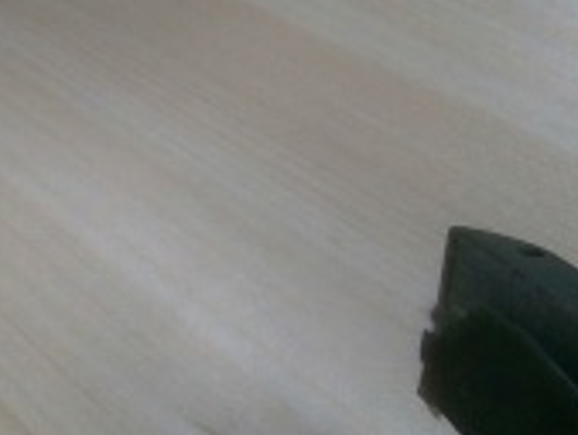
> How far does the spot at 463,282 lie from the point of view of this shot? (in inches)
3.9in
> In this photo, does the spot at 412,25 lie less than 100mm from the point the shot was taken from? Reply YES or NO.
NO
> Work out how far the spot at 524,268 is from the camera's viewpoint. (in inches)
3.5in
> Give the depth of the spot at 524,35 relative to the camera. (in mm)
200mm
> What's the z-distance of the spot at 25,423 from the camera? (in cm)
13.8cm
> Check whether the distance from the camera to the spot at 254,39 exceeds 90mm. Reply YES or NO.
YES
